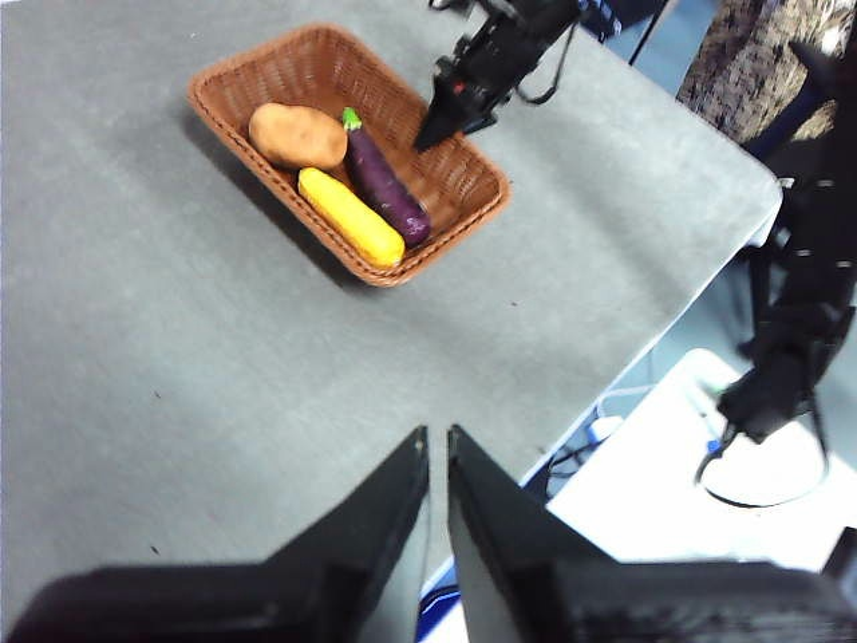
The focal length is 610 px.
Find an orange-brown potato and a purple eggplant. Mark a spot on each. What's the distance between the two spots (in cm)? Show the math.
Orange-brown potato: pixel (296, 134), depth: about 61.6 cm
Purple eggplant: pixel (386, 184), depth: about 61.3 cm
Offset across the image: about 10.4 cm
Depth offset = 61.6 - 61.3 = 0.3 cm
Distance = sqrt(offset across the image^2 + depth offset^2) = sqrt(10.4^2 + 0.3^2) = 10.4 cm
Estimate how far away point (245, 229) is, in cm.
60.1
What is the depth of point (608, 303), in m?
0.670
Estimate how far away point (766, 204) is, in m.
0.846
